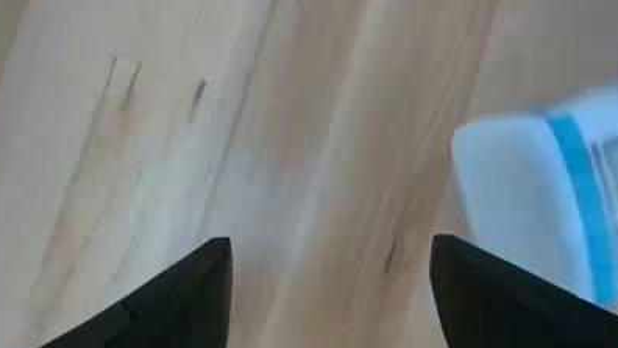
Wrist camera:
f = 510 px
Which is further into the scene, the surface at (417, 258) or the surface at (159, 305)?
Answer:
Looking at the surface at (417, 258) and the surface at (159, 305), the one further back is the surface at (417, 258).
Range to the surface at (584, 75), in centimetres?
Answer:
Judging by eye, the surface at (584, 75) is 17.5 cm from the camera.
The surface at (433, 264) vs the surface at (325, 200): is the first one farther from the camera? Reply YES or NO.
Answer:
NO.
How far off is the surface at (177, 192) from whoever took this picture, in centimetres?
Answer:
The surface at (177, 192) appears at a camera distance of 18.3 cm.
